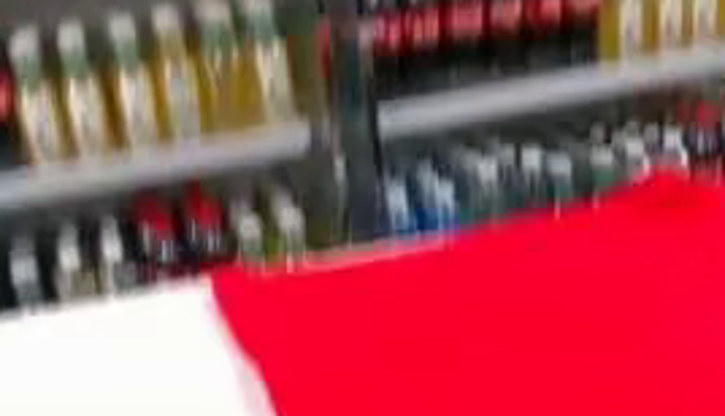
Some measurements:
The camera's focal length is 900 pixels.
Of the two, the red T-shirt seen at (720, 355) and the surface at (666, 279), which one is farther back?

The surface at (666, 279).

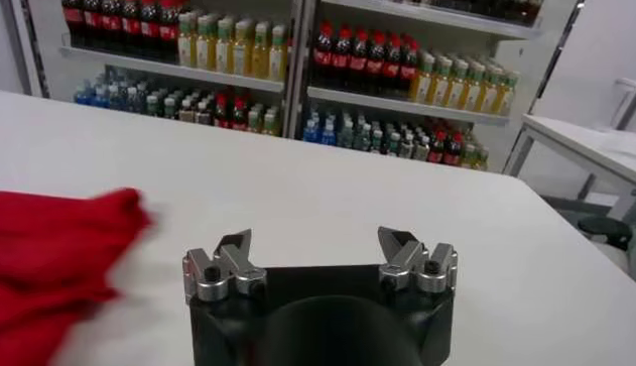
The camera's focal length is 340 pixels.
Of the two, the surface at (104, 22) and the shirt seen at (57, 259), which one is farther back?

The surface at (104, 22).

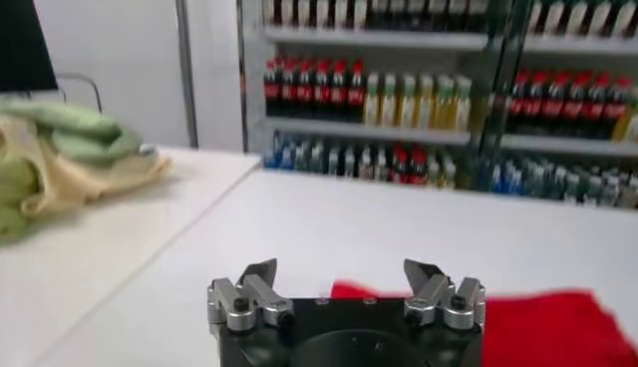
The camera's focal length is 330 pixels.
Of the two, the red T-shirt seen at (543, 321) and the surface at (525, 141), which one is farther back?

The surface at (525, 141).

